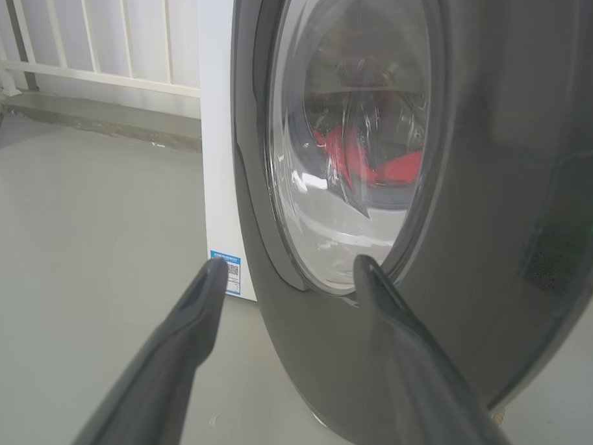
Q: Verify: the point at (218, 408) has smaller depth from the camera than the point at (84, 111). Format: JSON
A: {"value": true}
Q: depth check: the point at (23, 424) vs the point at (44, 68), which is farther
Format: JSON
A: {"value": "point at (44, 68)"}
Q: Any idea how far the point at (214, 43) is from the point at (84, 111) (centimeters)? Format: JSON
A: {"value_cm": 104.3}
Q: I'd like to know which is nearer the camera: the point at (217, 369) or the point at (214, 43). Format: JSON
A: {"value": "point at (214, 43)"}
Q: Could you estimate how far the point at (91, 390) is from the camera (centimeters)? Format: JSON
A: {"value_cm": 45.0}
